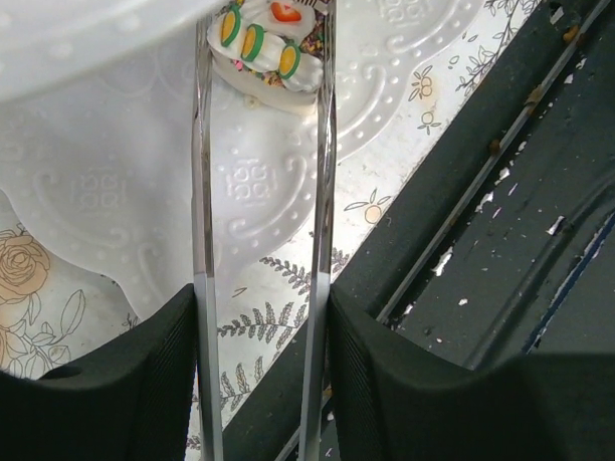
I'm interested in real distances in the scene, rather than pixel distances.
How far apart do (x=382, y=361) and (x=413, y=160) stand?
143 mm

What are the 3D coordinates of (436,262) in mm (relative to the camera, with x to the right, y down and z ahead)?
(60, 15, 210)

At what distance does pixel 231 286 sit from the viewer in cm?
18.5

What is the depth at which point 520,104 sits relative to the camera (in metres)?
0.22

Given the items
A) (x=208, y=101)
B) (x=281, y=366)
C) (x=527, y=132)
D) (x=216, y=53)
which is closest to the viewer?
(x=216, y=53)

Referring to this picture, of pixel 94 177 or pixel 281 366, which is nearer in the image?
pixel 94 177

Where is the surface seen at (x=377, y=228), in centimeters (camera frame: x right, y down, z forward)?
(3.2, -0.1, 20.5)

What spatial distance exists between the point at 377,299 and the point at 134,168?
12.4 centimetres

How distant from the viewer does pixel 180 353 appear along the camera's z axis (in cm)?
9.4

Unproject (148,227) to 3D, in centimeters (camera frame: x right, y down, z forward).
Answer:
(-6.6, -0.1, 17.2)

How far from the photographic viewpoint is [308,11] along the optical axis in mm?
156

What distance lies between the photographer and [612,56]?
0.22 metres

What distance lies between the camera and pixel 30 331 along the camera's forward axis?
0.570 ft

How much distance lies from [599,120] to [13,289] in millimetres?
284

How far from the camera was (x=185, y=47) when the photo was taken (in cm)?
18.0

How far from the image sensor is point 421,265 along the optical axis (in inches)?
8.25

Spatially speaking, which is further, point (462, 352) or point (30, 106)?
point (462, 352)

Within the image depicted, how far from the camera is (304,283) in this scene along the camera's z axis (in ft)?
0.65

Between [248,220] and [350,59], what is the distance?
3.18 inches

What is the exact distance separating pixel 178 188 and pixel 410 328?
124 mm

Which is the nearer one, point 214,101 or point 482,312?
point 214,101

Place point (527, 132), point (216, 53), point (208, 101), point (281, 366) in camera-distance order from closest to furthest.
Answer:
point (216, 53) → point (208, 101) → point (281, 366) → point (527, 132)

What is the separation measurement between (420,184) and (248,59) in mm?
102
